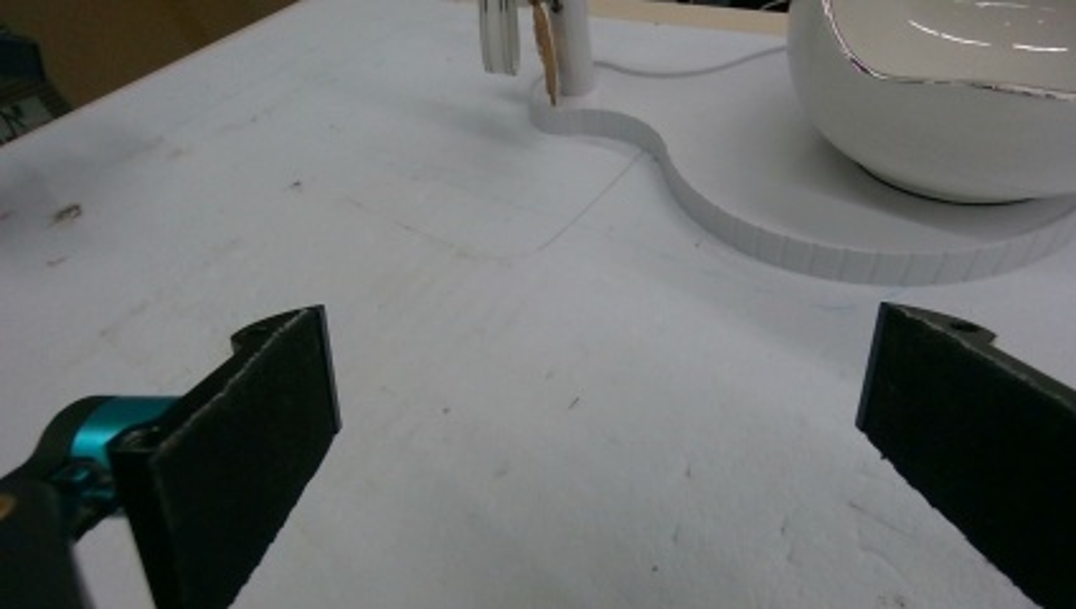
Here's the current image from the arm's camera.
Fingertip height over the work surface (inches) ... 2.8
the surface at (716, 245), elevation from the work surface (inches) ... 0.0
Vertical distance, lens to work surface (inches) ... 6.2
